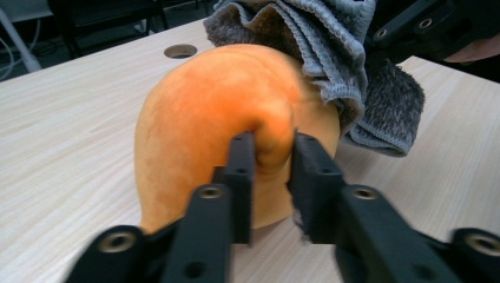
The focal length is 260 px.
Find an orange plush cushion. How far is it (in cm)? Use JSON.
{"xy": [238, 91], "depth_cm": 10.5}
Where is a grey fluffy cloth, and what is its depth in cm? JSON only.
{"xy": [315, 30], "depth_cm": 13.8}
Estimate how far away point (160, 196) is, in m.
0.13
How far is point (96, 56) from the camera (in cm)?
37.5
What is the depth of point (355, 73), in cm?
13.8
